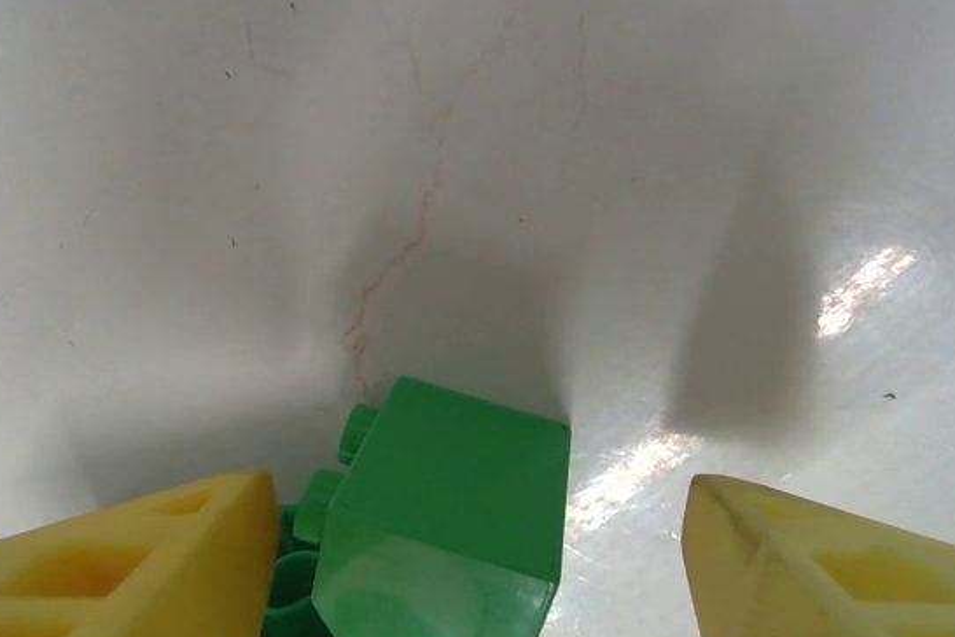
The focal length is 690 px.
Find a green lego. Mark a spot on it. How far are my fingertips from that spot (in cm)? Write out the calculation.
Where the fingertips would meet: pixel (484, 508), depth ≈ 9.4 cm
Green lego: pixel (436, 532), depth ≈ 8.1 cm
Forward = object depth − fingertip depth = 8.1 − 9.4 = -1.3 cm
Right of the fingertips ≈ -0.6 cm
Down from the fingertips ≈ -0.2 cm
Distance = √(forward² + right² + down²) = √((-1.3)² + (-0.6)² + (-0.2)²) = 1.4 cm
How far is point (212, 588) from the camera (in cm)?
7.3
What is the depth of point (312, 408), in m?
0.114
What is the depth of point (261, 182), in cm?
10.2
